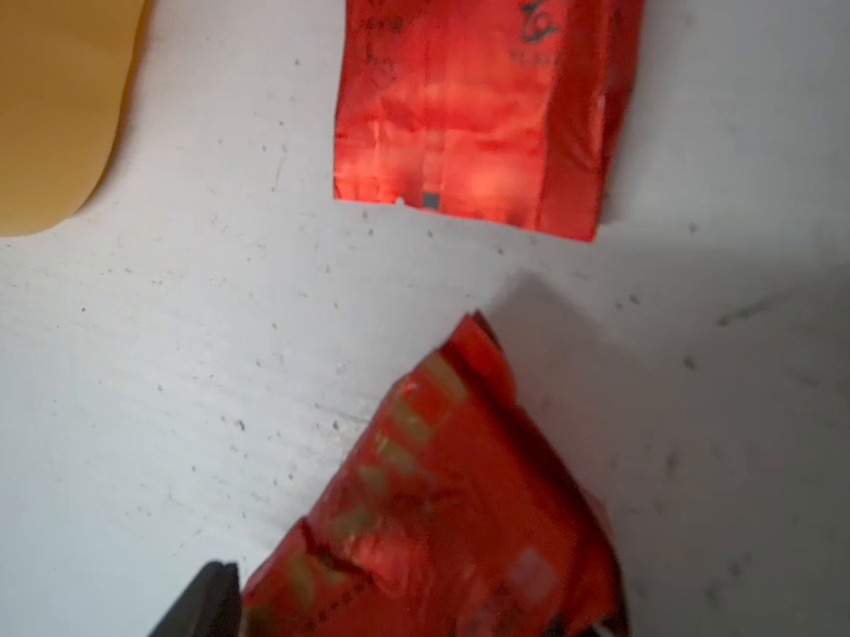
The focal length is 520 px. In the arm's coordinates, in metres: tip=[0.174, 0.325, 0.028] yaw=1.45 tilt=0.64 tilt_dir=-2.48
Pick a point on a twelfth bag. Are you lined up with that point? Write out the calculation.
Twelfth bag: at (433, 537)
Spot straight below the gripper: (370, 587)
Error right in the image ≈ 0.016 m
Error up in the image ≈ 0.017 m
Image right, in the arm's axes = (cos(yaw), sin(yaw)) = (cos(1.45), sin(1.45)) = (0.121, 0.993)
Image up, in the arm's axes = (-sin(yaw), cos(yaw)) = (-0.993, 0.121)
Move = error right × image right + error up × image up = 0.016 × (0.121, 0.993) + 0.017 × (-0.993, 0.121) = (-0.015, 0.018) m
New position = tip + move = (0.174, 0.325) + (-0.015, 0.018) = (0.159, 0.343) m
Length of the move = √((-0.015)² + 0.018²) = 0.023 m
Lined up (within 0.02 m)? 0.023 ≥ 0.02, so no
